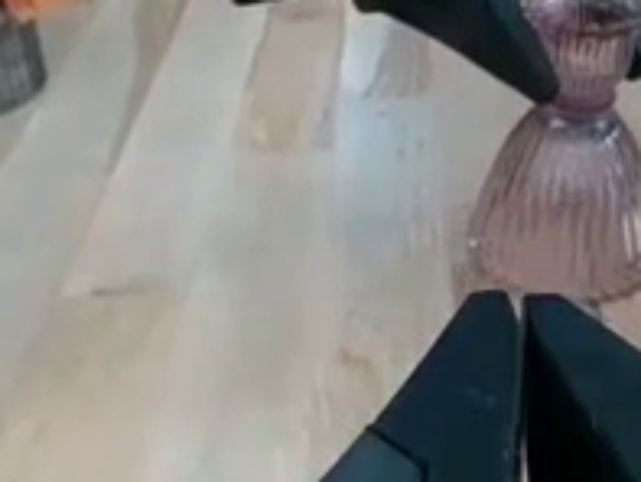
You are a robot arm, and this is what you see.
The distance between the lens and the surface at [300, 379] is 12.6 inches.
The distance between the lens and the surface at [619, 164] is 13.2 inches.
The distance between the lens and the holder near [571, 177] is 13.1 inches.
